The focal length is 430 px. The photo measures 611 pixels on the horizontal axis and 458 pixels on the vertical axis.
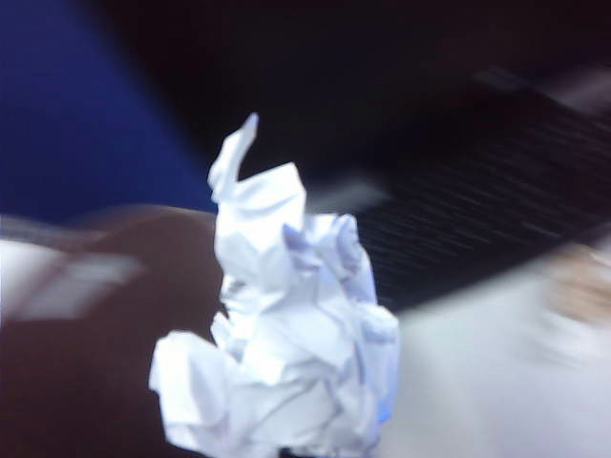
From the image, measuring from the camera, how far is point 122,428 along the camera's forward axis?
33.3cm

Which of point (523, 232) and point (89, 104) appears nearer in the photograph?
point (89, 104)

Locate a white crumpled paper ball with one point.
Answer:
(285, 334)

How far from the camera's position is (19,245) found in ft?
1.295

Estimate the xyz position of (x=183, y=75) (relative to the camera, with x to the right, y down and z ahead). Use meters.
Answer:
(-0.110, -0.131, 0.368)

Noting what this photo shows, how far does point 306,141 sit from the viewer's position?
0.437 metres

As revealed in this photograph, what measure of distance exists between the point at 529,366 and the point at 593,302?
0.292 ft

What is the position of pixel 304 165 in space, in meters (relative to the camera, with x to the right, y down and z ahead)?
(-0.010, -0.068, 0.454)

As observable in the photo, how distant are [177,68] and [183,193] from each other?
12.6 centimetres

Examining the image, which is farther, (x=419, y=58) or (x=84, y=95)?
(x=419, y=58)

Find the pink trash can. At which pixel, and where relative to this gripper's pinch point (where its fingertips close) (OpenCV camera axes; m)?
(96, 334), offset (-0.148, 0.038, 0.221)

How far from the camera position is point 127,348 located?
13.09 inches

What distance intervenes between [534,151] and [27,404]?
545mm

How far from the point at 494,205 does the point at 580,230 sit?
8.8 centimetres

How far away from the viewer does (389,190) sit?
564 millimetres

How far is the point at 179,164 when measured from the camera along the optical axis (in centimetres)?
42.1

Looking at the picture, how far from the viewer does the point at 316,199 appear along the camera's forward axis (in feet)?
1.986

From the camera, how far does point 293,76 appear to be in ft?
1.276

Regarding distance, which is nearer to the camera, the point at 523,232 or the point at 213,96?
the point at 213,96
